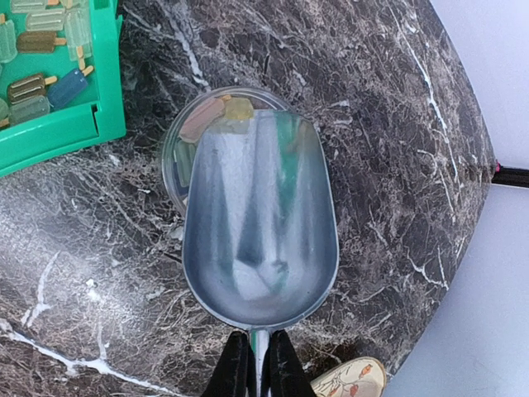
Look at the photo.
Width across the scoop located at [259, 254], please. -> I'd put it at 56 millimeters.
